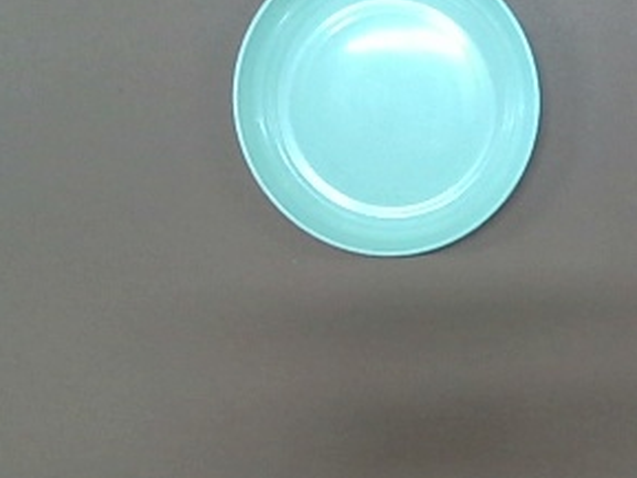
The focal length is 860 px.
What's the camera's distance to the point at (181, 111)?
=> 60.7 cm
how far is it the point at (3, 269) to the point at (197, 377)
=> 15.8 cm
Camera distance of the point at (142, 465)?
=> 65.3 cm
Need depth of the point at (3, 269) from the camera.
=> 65.2 cm
